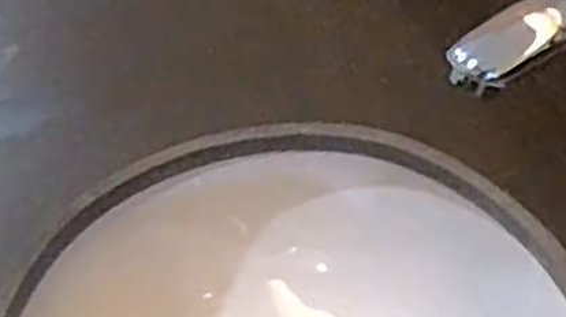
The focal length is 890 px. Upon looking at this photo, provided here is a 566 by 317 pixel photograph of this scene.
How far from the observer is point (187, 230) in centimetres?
71.9

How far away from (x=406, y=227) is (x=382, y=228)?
0.020m

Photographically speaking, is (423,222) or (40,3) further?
(40,3)

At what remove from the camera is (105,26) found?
1.014 meters

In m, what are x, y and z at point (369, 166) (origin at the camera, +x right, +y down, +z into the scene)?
(0.066, 0.006, 0.675)

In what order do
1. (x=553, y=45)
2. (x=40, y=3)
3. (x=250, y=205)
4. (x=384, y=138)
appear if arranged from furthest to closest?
(x=40, y=3), (x=250, y=205), (x=384, y=138), (x=553, y=45)

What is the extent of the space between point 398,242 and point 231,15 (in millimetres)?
446

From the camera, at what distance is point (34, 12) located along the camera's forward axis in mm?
963

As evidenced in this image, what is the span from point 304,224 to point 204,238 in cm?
8.1

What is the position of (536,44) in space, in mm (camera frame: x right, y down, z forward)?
(116, -52, 402)

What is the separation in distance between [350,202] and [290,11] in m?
0.449

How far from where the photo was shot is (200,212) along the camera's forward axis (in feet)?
2.326

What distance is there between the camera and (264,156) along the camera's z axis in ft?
2.213

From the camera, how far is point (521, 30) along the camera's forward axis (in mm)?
404

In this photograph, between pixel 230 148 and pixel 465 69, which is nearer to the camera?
pixel 465 69

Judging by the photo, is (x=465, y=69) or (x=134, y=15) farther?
(x=134, y=15)

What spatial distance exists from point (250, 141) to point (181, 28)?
42.3 cm

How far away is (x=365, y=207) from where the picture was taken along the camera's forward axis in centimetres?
70.5

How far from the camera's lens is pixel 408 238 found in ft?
2.377

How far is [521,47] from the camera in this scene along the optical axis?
405 mm

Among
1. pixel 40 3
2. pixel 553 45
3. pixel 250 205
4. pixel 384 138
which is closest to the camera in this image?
pixel 553 45

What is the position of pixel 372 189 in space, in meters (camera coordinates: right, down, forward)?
(0.069, 0.024, 0.693)

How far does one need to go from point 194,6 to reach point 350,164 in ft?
1.431
